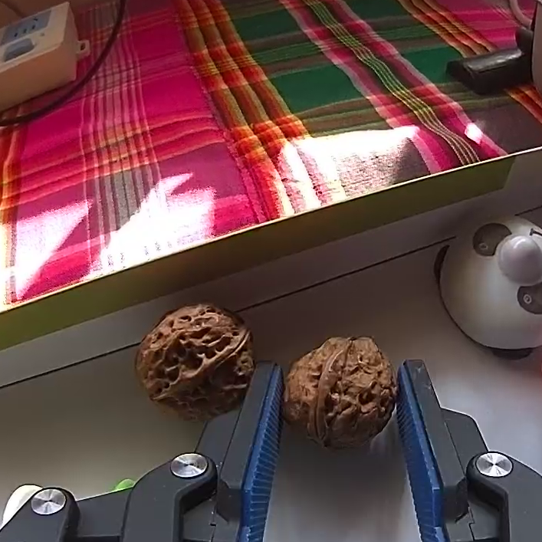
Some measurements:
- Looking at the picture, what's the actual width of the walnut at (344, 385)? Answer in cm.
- Maybe 2.6 centimeters.
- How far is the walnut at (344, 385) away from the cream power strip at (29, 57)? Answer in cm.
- It's about 23.4 centimeters.
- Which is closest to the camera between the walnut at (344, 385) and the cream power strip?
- Should be the walnut.
